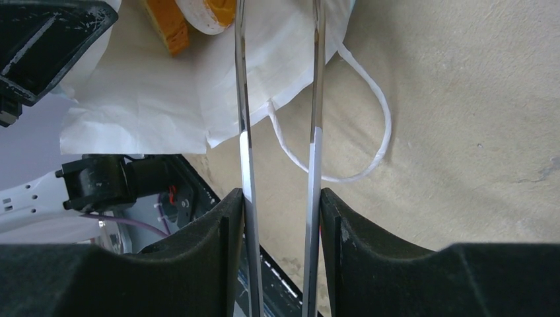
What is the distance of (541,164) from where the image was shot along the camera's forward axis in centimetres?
15.1

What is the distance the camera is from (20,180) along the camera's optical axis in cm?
62.5

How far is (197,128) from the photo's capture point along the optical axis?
24.7 cm

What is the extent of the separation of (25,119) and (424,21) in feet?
2.42

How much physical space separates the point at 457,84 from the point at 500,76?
2.1 cm

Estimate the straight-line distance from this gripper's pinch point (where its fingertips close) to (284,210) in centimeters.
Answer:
16.6

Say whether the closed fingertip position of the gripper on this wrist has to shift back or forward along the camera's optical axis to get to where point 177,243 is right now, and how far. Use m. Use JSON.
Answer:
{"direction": "back", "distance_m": 0.072}

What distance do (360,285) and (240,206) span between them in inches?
2.70

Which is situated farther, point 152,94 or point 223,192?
point 223,192

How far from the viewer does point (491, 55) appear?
0.520ft

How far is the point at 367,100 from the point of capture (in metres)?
0.22

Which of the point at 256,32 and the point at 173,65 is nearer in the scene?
the point at 256,32

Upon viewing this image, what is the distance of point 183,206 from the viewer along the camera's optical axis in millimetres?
474

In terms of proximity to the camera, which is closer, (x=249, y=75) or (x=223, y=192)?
(x=249, y=75)

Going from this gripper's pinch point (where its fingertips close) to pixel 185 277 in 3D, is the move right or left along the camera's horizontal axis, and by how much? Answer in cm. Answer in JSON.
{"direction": "left", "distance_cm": 1.9}

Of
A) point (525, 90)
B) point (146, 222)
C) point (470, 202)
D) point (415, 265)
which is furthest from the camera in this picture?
point (146, 222)

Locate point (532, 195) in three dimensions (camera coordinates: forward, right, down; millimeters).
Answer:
(156, 137, 18)

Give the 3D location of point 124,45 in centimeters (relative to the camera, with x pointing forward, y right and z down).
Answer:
(27.4, -15.6, -11.4)

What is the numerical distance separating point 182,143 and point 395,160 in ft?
0.55

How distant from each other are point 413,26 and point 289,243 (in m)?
0.23

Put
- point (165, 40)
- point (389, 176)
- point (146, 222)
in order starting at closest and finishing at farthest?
point (389, 176) → point (165, 40) → point (146, 222)

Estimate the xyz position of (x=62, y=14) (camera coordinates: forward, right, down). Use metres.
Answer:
(0.180, -0.143, -0.095)

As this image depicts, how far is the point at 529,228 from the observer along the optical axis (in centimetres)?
15.9

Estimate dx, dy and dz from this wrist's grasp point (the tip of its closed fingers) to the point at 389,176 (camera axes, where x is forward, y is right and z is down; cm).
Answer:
(6.6, 8.0, -0.5)

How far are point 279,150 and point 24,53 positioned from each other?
20.8 cm

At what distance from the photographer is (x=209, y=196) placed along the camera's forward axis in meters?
0.43

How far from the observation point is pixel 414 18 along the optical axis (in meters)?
0.18
